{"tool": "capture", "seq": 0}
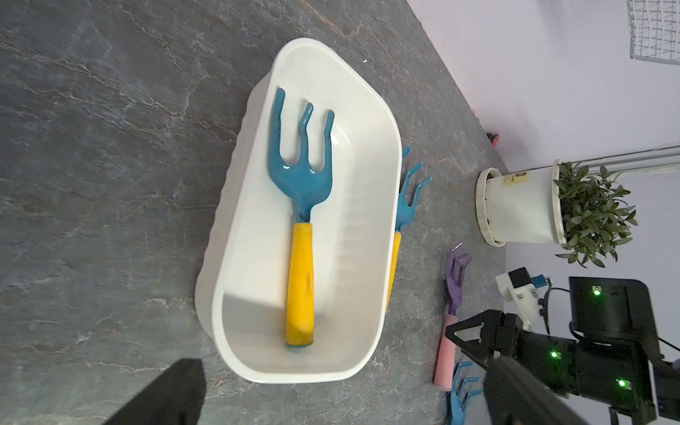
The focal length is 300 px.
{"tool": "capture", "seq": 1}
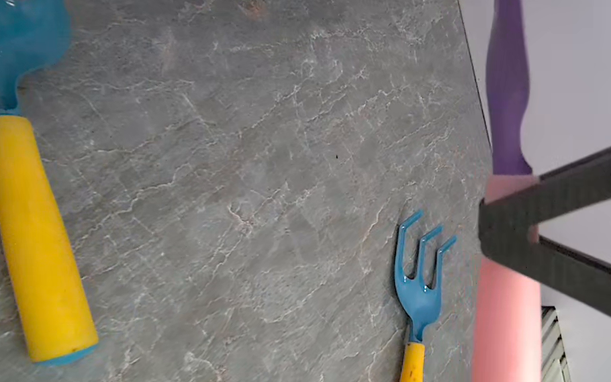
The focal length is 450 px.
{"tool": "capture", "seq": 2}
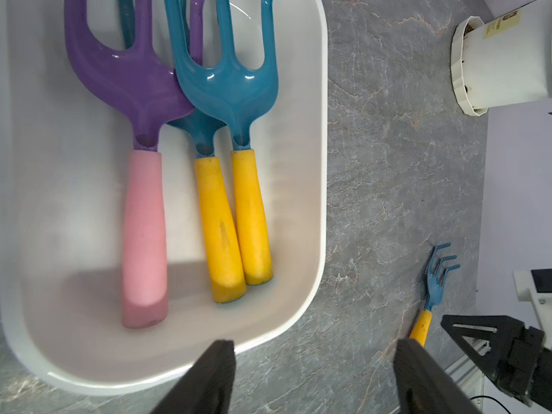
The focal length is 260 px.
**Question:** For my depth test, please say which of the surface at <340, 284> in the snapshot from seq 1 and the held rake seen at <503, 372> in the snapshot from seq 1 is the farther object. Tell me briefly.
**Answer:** Probably the surface at <340, 284> in the snapshot from seq 1.

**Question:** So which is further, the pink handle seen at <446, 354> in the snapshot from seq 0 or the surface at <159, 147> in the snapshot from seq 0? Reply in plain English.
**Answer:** Farther: the pink handle seen at <446, 354> in the snapshot from seq 0

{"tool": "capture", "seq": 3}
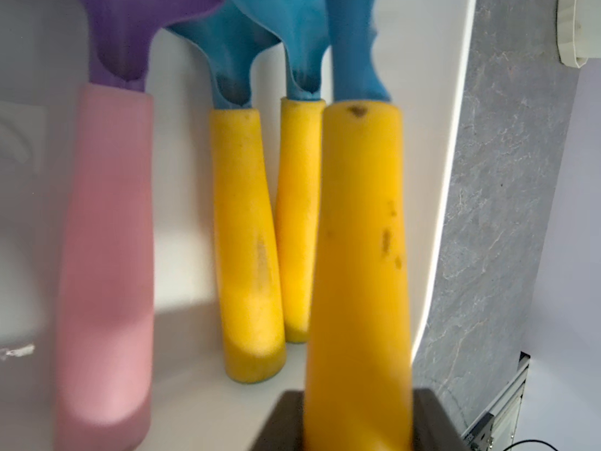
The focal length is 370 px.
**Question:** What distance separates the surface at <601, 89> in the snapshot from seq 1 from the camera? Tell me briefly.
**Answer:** About 47.3 cm.

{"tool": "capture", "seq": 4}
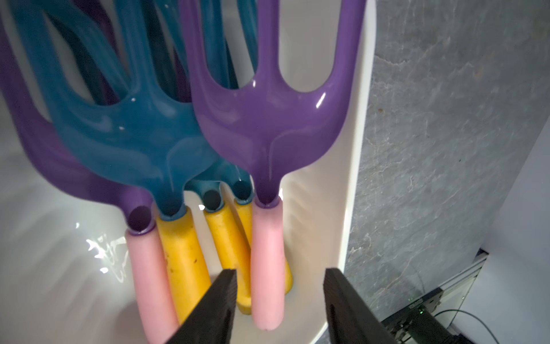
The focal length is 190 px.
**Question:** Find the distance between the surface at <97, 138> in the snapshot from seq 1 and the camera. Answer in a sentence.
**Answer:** I'd say 26.6 cm.

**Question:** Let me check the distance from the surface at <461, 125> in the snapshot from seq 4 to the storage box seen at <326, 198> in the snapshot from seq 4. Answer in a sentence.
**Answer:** That's roughly 25.6 cm.

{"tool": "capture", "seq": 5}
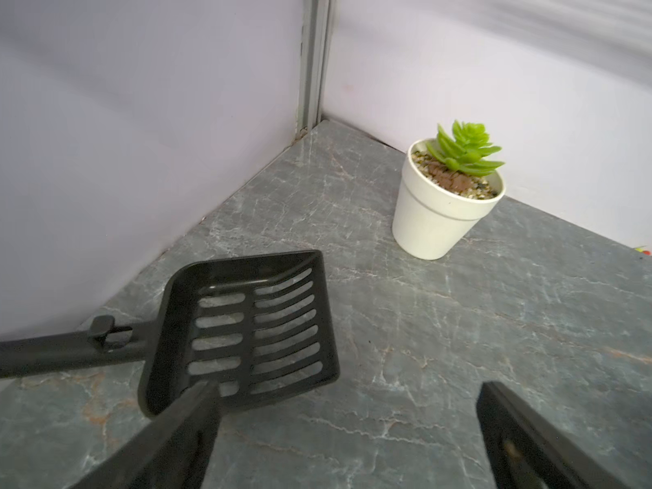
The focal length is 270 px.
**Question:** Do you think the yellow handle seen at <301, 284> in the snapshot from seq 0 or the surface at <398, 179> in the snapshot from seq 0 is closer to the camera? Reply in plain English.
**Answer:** The yellow handle seen at <301, 284> in the snapshot from seq 0, by the look of it.

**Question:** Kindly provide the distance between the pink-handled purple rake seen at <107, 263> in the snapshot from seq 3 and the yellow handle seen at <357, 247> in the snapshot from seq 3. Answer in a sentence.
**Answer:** The distance is about 7.2 cm.

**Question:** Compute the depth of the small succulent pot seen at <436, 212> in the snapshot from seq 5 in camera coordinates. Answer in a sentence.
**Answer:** I'd say 23.7 cm.

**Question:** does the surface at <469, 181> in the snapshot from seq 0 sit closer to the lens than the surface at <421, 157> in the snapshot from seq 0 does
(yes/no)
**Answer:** No

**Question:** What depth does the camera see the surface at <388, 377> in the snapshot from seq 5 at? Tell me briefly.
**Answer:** 20.8 cm or so.

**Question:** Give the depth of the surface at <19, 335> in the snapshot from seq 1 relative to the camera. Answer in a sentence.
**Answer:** Its depth is about 22.9 cm.

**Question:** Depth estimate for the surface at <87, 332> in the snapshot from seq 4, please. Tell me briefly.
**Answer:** 11.5 cm from the camera.

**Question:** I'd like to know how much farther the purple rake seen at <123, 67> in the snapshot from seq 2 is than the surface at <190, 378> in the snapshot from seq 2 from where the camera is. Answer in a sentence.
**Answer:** I'd say 8.3 cm.

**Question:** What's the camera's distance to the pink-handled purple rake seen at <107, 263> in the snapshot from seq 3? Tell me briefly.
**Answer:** Looks like 10.7 cm.

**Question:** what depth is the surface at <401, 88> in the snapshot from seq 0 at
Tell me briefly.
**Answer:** Approximately 45.1 cm.

